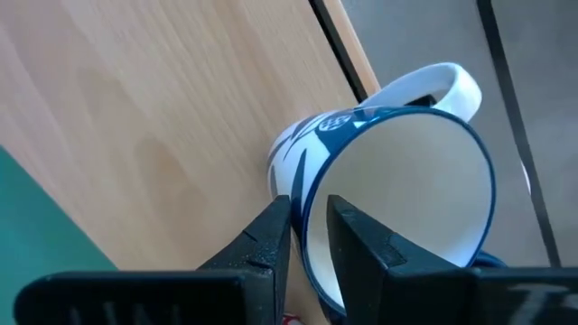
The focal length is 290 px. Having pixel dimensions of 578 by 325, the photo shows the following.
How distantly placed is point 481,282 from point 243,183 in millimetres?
176

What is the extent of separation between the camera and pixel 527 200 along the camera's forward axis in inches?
61.58

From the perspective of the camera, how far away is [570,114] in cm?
149.6

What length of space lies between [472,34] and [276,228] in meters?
1.545

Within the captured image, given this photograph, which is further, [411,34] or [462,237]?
[411,34]

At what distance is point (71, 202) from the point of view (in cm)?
17.5

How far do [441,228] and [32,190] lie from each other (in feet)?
0.873

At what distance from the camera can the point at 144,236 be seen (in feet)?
0.638

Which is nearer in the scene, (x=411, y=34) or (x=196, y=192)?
(x=196, y=192)

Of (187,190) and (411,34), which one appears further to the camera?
(411,34)

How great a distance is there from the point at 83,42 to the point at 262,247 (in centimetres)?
17.3

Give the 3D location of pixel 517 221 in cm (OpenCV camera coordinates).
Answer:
(123.3, 31.5, 156.5)

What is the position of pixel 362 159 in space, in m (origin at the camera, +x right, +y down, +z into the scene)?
(0.031, -0.002, 0.124)

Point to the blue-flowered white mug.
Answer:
[388, 171]

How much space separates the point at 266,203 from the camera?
21.1 centimetres

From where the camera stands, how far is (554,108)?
1460 mm

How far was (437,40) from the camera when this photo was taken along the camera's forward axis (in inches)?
47.82

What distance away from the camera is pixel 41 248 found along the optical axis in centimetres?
21.6
